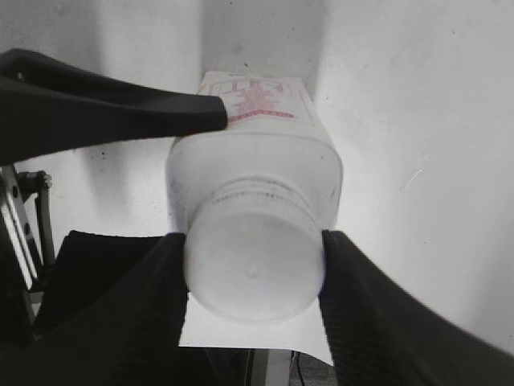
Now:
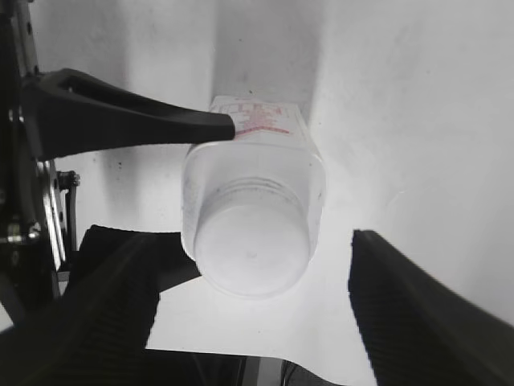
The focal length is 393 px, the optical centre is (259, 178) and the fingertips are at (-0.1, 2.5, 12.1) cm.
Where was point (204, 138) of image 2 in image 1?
[190, 130]
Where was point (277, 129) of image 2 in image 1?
[279, 112]
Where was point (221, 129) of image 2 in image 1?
[209, 117]
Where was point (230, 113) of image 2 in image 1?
[223, 94]
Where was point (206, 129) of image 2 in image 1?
[192, 118]
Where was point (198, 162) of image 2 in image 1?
[185, 160]
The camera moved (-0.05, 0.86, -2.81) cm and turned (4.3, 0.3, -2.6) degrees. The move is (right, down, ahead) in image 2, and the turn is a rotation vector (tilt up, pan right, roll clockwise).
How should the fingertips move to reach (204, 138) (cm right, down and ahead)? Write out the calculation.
Same point in image 1: (190, 130)
Lens distortion: small
With the camera's turn undone = (190, 130) rotated by (-4.3, -0.3, 2.6) degrees = (190, 157)
Shift in y = 157 − 138 = 19 px
Pixels from centre = 157 − 178 = -21 px
Depth = (focal length × move down − pixels from centre × move ahead) ÷ shift = (393 × 0.86 − (-21) × (-2.81)) ÷ 19 = (337.98 − 59.01) ÷ 19 = 278.97 ÷ 19 = 14.7 cm
Right of the camera = (x − centre x) × depth ÷ focal length = (204 − 259) × 14.7 ÷ 393 = -2.1 cm
Down from the camera = (y − centre y) × depth ÷ focal length = (138 − 178) × 14.7 ÷ 393 = -1.5 cm
Offset = (right, down, depth) − fingertips = (-2.1, -1.5, 14.7) − (-0.1, 2.5, 12.1) = (-2.0, -4.0, 2.6) cm
If I closed now, would that point be between the fingertips? no
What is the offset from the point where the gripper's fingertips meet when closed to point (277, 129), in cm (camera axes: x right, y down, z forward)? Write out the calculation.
Same point in image 1: (279, 112)
Lens distortion: small, but the point shifts too little to triangulate reliably
Depth by eye ≈ 16.8 cm
Right of the camera = (x − centre x) × depth ÷ focal length = (277 − 259) × 16.8 ÷ 393 = 0.8 cm
Down from the camera = (y − centre y) × depth ÷ focal length = (129 − 178) × 16.8 ÷ 393 = -2.1 cm
Offset = (right, down, depth) − fingertips = (0.8, -2.1, 16.8) − (-0.1, 2.5, 12.1) = (0.9, -4.6, 4.7) cm
If I closed now, would that point be between the fingertips? no
